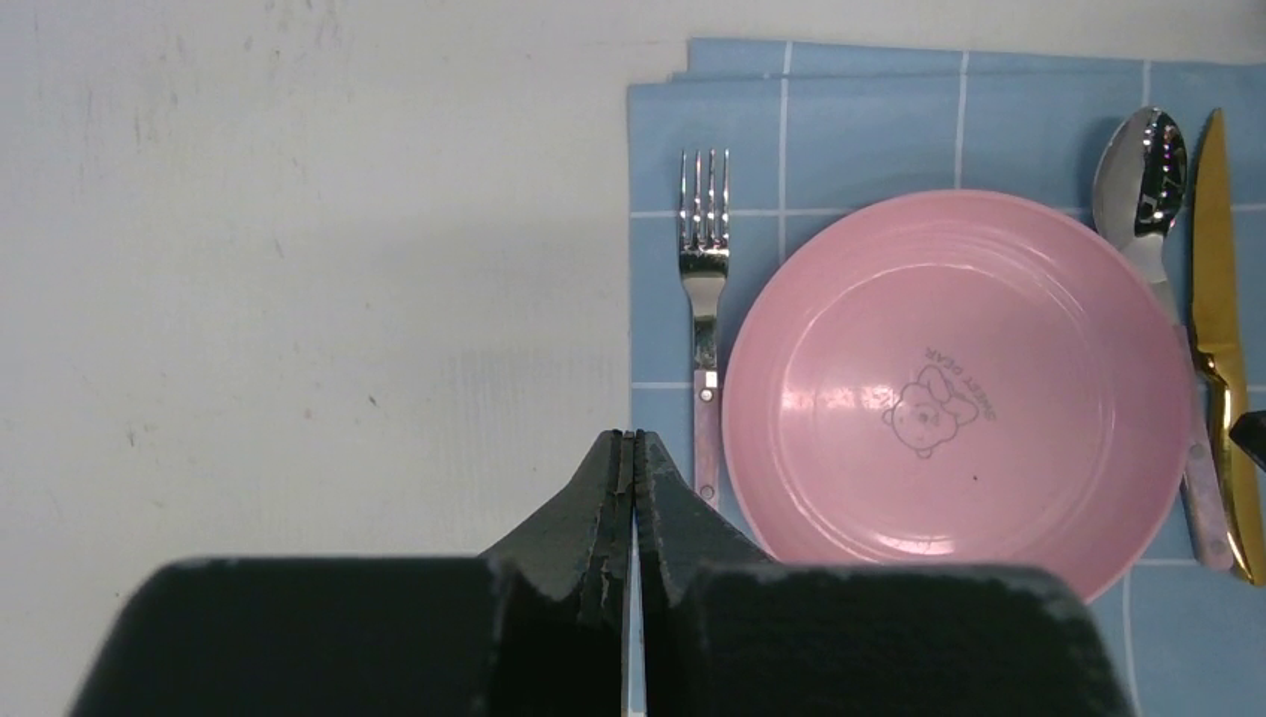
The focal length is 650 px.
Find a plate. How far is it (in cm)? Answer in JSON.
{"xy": [956, 414], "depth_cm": 30.4}
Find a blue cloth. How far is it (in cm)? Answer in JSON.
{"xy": [854, 126], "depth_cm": 31.8}
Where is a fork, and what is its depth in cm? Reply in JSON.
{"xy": [700, 217], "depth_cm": 31.9}
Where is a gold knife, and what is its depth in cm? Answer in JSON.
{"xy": [1215, 314], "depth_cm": 30.4}
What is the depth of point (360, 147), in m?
0.325
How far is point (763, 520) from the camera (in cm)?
28.5
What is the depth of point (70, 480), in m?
0.318
